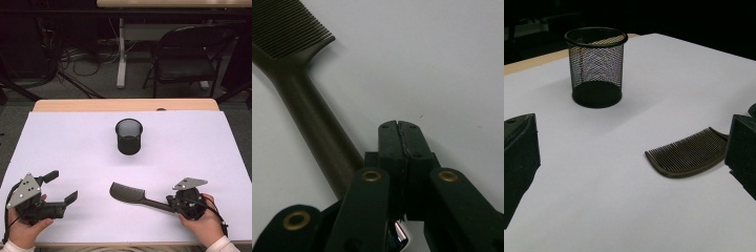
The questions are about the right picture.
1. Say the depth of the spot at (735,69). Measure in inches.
around 20.0in
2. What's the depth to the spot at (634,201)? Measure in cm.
around 22.7cm
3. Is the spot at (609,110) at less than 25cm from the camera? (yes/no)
no
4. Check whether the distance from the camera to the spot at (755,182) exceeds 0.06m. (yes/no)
yes
